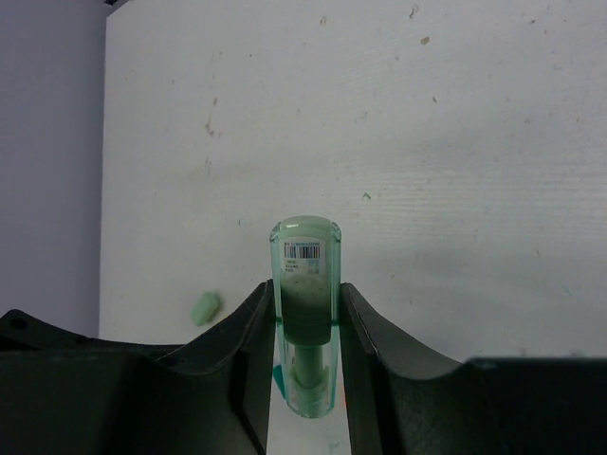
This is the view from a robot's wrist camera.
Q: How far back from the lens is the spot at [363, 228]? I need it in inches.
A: 12 in
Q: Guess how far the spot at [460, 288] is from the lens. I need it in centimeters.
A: 26 cm
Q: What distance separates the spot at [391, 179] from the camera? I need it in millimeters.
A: 296 mm
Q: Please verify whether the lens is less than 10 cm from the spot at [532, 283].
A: No
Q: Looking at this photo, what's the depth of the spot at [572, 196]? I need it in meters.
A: 0.22 m
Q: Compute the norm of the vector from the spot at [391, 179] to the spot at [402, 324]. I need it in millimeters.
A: 114 mm
